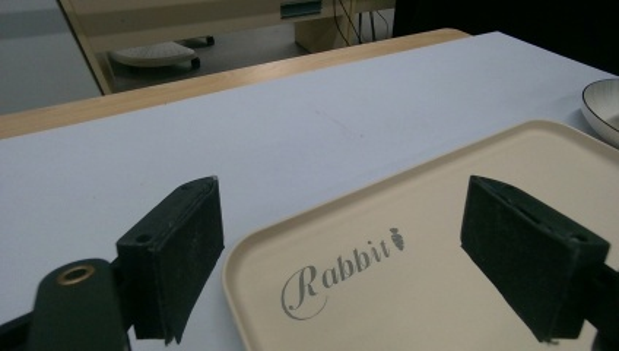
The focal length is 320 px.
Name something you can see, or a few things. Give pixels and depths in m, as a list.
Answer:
- tray (438, 220): 0.251 m

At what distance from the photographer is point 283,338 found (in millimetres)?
184

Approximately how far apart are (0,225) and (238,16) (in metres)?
1.278

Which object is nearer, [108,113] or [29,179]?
[29,179]

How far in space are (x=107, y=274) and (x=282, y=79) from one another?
1.292 feet

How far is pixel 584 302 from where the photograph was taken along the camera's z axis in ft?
0.209

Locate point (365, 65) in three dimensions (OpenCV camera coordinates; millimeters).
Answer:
(82, -162, 464)

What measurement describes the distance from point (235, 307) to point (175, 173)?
0.151m

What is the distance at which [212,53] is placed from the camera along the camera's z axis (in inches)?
72.70

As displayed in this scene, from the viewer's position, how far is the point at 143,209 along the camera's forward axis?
25.6 centimetres

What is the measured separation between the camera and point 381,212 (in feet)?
0.836

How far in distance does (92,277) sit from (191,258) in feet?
0.073

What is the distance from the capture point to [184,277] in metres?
0.076

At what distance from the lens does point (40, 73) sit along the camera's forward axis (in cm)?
105.6

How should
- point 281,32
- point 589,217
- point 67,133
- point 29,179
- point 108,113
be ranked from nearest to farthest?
1. point 589,217
2. point 29,179
3. point 67,133
4. point 108,113
5. point 281,32

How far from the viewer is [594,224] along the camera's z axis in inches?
9.82

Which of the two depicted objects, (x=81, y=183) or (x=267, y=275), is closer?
(x=267, y=275)

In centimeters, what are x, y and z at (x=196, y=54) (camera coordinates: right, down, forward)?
(-60.0, -63.9, 167.0)
